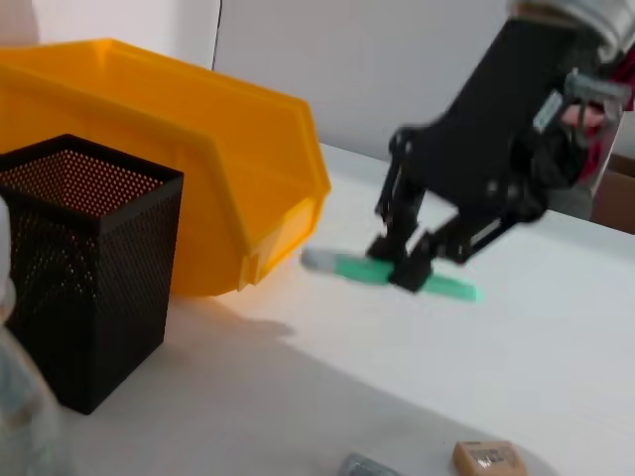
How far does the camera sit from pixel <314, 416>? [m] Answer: About 0.334 m.
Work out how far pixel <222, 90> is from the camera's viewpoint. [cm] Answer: Maybe 47.4 cm.
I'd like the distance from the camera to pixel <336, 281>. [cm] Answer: Somewhere near 47.3 cm.
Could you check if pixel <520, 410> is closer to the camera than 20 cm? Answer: No.
